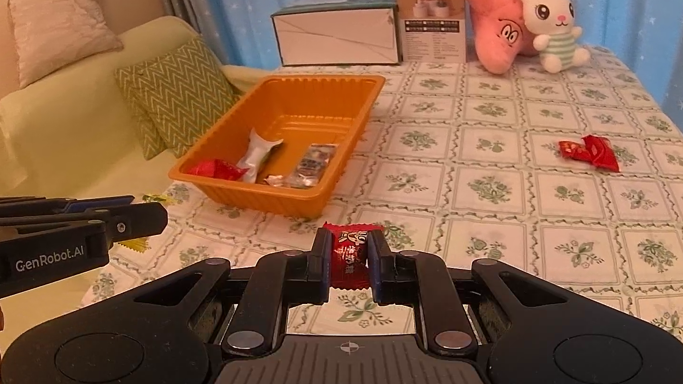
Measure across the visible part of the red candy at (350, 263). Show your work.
Physical size ≈ 2.4 cm
Endpoints: (350, 289), (352, 224)
Size in the image = sqrt((352 - 350)^2 + (289 - 224)^2) = 65 px
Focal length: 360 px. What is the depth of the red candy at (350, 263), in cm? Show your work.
Distance = focal length * physical size / size in the image = 360 * 2.4 / 65 = 13.3 cm
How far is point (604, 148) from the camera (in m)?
0.372
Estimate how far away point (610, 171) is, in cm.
37.0
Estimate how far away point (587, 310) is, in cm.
5.7
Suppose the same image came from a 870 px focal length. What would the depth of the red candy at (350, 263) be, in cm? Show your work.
Distance = focal length * physical size / size in the image = 870 * 2.4 / 65 = 32.1 cm
